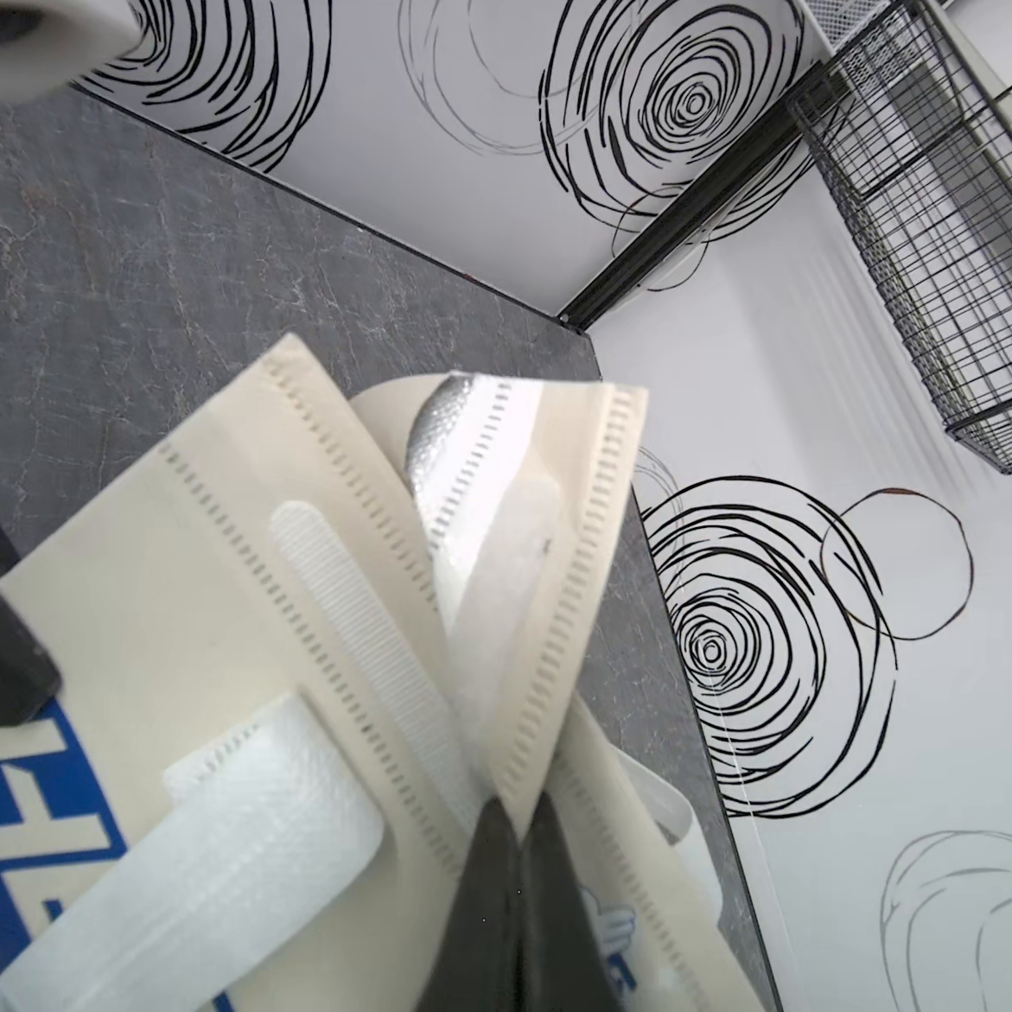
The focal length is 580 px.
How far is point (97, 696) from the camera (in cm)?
11.2
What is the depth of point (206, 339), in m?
0.388
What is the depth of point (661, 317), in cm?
71.7
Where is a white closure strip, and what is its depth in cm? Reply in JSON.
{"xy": [271, 836], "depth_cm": 9.9}
